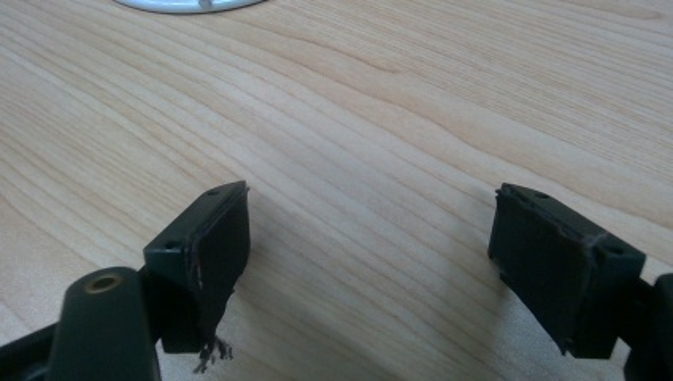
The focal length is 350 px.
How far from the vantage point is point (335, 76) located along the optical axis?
15.4 centimetres

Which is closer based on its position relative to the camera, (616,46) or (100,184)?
(100,184)

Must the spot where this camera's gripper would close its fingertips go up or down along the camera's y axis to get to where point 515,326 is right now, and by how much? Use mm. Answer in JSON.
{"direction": "down", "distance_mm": 34}

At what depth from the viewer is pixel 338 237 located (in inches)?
4.71

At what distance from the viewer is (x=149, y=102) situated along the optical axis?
5.78 inches

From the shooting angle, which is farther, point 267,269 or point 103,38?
point 103,38

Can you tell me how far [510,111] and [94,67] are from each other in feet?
0.61

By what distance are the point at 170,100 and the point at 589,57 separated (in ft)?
0.63

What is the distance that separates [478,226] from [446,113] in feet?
0.17

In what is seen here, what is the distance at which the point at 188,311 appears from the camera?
0.07m

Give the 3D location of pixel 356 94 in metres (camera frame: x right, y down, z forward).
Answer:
(0.009, -0.042, 0.150)

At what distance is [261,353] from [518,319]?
80 millimetres

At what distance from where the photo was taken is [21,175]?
0.424 ft

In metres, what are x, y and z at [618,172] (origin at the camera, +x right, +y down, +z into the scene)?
(0.109, -0.007, 0.132)

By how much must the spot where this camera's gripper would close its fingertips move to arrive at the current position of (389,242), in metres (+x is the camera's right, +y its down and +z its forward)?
(0.010, 0.009, 0.007)

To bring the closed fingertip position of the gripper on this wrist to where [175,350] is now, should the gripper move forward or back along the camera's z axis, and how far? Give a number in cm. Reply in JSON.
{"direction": "back", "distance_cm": 3.8}

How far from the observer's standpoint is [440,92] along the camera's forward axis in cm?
15.1

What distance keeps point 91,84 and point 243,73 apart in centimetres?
6.7

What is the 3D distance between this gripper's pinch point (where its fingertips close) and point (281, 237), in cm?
3.0

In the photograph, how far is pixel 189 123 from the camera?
0.14 m

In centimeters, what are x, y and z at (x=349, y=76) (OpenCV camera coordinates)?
(0.7, -5.1, 15.4)

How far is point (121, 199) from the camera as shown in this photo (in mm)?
125

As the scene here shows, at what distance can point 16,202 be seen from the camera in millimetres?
123

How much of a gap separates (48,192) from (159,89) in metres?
0.06

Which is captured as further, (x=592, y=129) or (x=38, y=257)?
(x=592, y=129)
